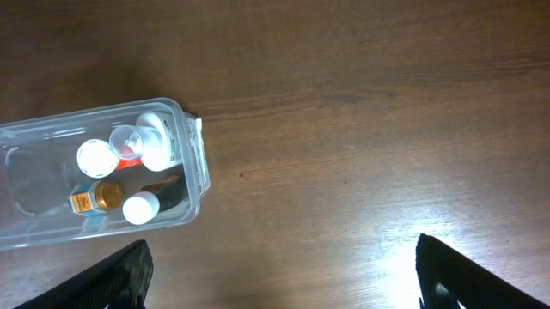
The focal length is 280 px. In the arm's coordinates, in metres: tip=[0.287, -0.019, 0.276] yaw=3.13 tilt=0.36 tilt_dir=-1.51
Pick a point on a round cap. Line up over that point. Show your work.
Round cap: at (140, 207)
Where the gripper would land: (279, 164)
Offset right in the picture ≈ -0.137 m
Offset up in the picture ≈ -0.033 m
Picture right, in the arm's axes = (cos(yaw), sin(yaw)) = (cos(3.13), sin(3.13)) = (-1.000, 0.012)
Picture up, in the arm's axes = (-sin(yaw), cos(yaw)) = (-0.012, -1.000)
Move = offset right × picture right + offset up × picture up = -0.137 × (-1.000, 0.012) + (-0.033) × (-0.012, -1.000) = (0.137, 0.031) m
New position = tip + move = (0.287, -0.019) + (0.137, 0.031) = (0.424, 0.012) m
Distance to move = √(0.137² + 0.031²) = 0.140 m
Lined up already (within 0.02 m)? 0.140 ≥ 0.02, so no
